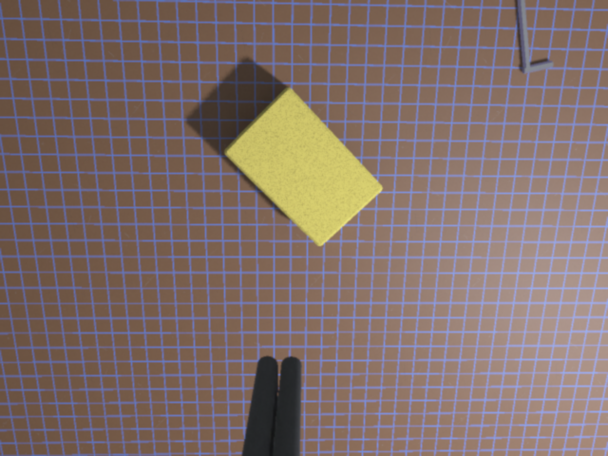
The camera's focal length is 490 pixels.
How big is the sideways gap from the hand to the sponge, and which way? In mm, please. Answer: 3 mm to the right
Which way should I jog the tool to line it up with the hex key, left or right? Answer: right
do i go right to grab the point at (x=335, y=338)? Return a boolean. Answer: true
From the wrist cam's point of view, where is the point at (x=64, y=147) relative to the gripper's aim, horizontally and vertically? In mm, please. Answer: 197 mm to the left, 12 mm up
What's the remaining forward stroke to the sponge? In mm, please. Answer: 276 mm
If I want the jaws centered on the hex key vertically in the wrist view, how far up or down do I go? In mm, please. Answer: 93 mm up
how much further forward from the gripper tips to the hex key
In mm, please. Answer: 319 mm
